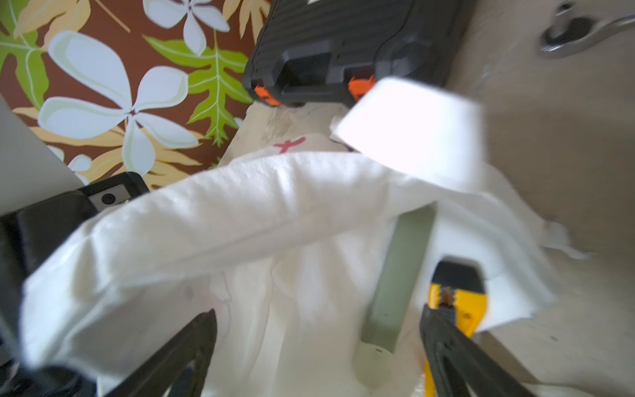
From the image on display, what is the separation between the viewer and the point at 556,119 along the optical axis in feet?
0.632

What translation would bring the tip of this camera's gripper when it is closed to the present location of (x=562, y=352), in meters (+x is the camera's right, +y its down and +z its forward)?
(0.175, 0.052, 0.064)

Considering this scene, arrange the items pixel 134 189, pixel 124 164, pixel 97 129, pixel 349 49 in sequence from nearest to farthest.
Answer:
pixel 134 189
pixel 349 49
pixel 97 129
pixel 124 164

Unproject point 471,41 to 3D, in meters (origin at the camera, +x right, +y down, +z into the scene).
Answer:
(0.178, -0.168, 0.255)

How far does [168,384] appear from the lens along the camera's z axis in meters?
0.068

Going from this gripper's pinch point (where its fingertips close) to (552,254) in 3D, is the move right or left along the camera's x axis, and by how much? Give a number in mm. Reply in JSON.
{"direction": "right", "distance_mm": 185}

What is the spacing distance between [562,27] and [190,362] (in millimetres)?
335

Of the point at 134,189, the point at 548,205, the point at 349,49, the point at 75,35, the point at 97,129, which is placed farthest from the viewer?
the point at 97,129

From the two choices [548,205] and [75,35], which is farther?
[75,35]

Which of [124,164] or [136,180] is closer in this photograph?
[136,180]

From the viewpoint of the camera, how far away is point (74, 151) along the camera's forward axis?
1.486 feet

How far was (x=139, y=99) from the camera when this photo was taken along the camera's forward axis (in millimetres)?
467

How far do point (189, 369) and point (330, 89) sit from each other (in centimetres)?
29.7

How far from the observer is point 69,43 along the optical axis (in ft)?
1.239

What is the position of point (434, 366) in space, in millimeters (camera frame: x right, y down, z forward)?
(44, 59, 83)

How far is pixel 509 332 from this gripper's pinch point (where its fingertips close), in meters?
0.181

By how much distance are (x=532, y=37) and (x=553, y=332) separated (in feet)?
0.819

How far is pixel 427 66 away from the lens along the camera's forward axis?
21.5 cm

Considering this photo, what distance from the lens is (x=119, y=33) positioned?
1.324 feet

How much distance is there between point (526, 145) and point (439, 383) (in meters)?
0.218

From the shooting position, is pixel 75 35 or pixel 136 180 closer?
pixel 136 180

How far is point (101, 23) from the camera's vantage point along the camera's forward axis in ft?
1.268

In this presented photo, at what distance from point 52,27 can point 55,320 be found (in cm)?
55.0

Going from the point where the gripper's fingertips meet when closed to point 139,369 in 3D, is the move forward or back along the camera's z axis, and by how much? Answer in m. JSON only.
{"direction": "back", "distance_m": 0.031}

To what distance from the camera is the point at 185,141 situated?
1.837 ft

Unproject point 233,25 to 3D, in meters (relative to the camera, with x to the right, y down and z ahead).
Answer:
(-0.181, -0.355, 0.490)

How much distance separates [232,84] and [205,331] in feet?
1.913
